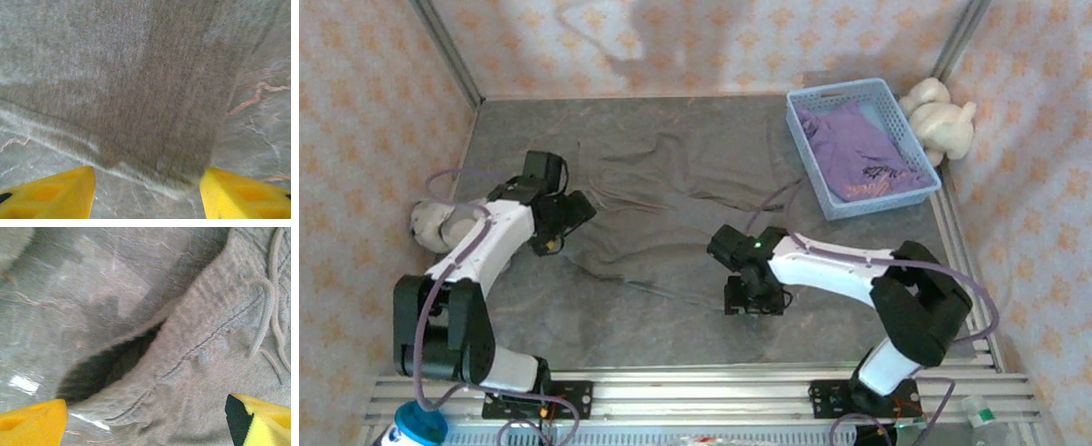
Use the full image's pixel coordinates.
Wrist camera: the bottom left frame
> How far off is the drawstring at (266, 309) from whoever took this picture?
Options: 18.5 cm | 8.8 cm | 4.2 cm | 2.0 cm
18.5 cm
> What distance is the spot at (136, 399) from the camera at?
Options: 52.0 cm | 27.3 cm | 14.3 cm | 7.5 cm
14.3 cm
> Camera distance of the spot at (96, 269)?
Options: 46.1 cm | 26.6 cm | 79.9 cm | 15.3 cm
15.3 cm
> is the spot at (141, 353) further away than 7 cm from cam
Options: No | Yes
Yes
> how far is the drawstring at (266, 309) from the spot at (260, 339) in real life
3.2 cm.
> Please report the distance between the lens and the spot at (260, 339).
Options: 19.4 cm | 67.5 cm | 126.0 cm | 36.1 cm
19.4 cm
